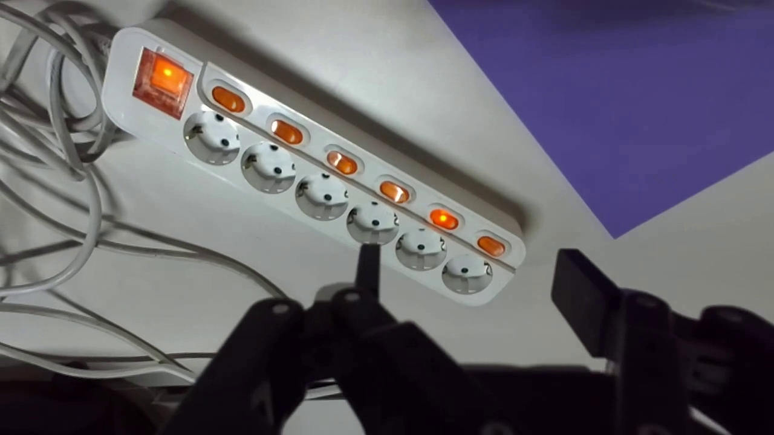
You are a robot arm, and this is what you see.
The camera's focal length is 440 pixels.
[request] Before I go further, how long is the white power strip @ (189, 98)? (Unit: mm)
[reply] Approx. 314 mm.
